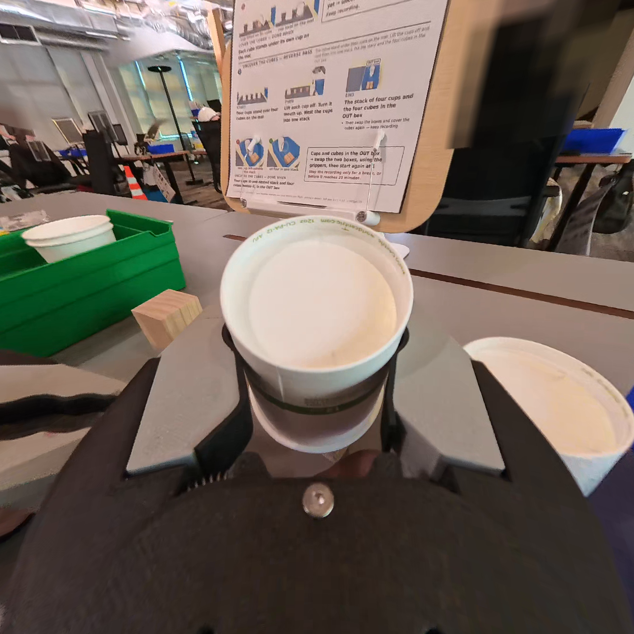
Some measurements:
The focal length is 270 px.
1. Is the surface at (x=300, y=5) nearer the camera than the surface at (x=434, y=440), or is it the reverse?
the surface at (x=434, y=440)
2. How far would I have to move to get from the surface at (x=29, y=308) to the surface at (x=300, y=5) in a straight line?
roughly 465 mm
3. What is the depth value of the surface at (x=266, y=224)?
roughly 691 mm
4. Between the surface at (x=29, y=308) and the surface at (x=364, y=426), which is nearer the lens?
the surface at (x=364, y=426)
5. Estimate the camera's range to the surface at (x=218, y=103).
roughly 4572 mm
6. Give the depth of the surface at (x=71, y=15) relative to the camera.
roughly 4697 mm
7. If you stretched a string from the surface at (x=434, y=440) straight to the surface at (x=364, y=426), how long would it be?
roughly 60 mm
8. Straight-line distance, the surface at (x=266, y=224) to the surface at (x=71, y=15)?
roughly 7721 mm
